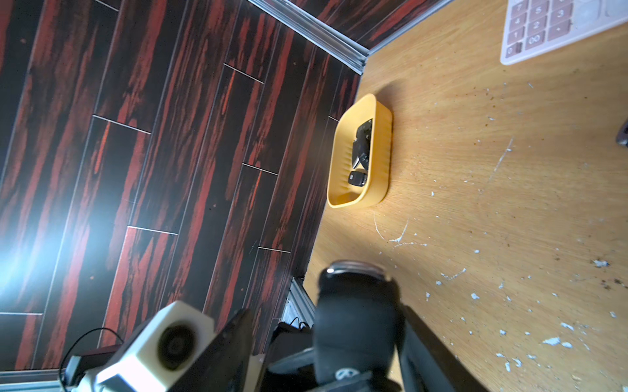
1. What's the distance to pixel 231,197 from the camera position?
651 mm
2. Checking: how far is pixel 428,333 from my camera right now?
78 mm
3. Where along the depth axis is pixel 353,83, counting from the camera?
752 mm
